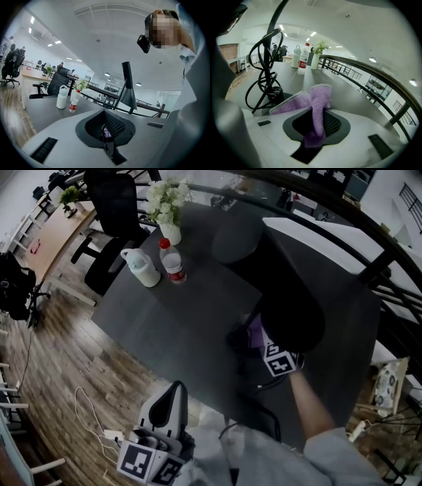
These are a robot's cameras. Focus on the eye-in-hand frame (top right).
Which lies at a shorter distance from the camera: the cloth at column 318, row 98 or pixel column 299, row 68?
The cloth at column 318, row 98.

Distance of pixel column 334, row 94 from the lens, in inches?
9.4 inches.

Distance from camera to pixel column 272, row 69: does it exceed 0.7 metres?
No.

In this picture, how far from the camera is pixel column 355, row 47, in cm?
258.2 centimetres.

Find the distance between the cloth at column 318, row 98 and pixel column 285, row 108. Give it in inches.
3.5 inches.

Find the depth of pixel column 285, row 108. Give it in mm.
104 millimetres.

